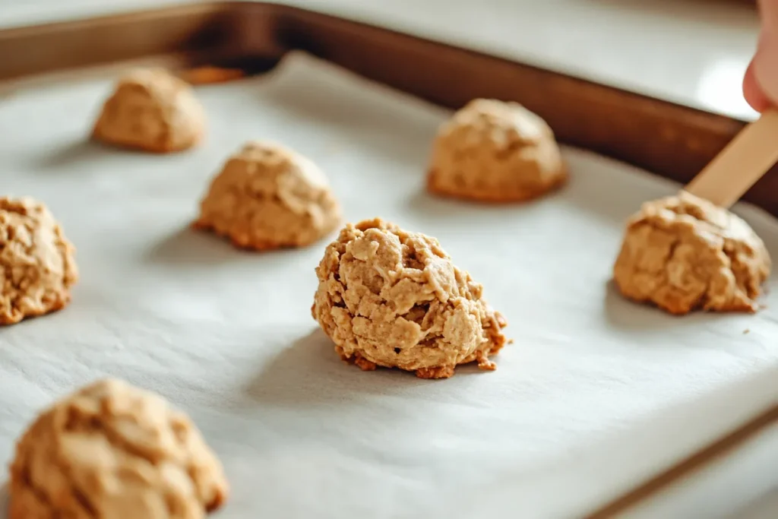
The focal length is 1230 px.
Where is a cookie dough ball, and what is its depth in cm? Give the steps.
Position in the image: (403, 303)
Edge pixels: (321, 261), (496, 352)
Size in the image = sqrt((496 - 321)^2 + (352 - 261)^2) = 197 px
Actual size: about 4.6 cm
Distance from the camera = focal length * actual size / size in the image = 1230 * 4.6 / 197 = 28.7 cm
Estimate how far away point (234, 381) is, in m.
0.291
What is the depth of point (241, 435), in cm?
27.0
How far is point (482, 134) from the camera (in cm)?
39.4
